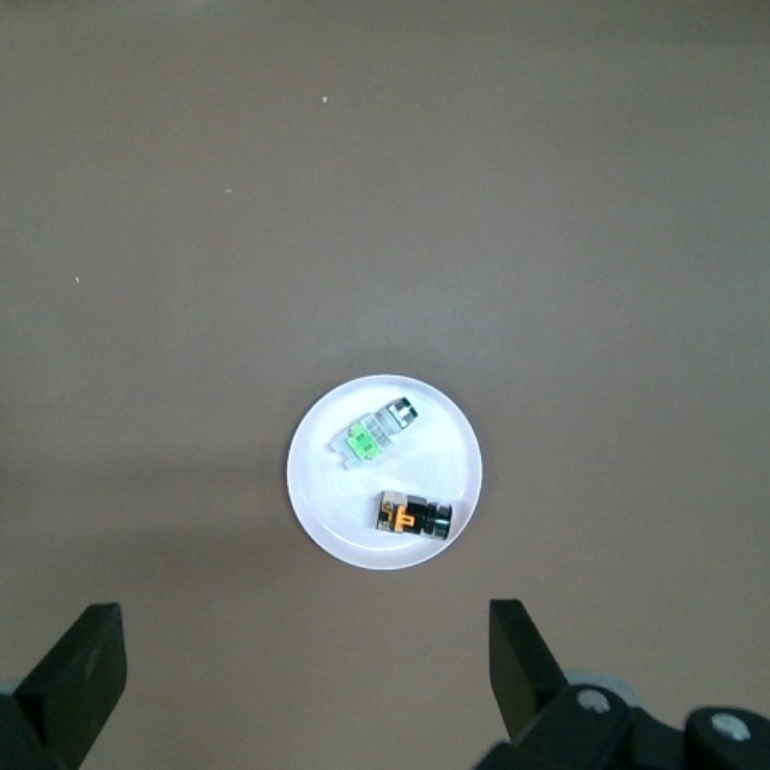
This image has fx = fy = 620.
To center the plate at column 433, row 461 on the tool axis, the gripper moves 9.8 cm to the right and 6.1 cm down.
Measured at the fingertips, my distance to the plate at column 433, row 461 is 44.5 cm.
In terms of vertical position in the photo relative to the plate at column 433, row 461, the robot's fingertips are further down.
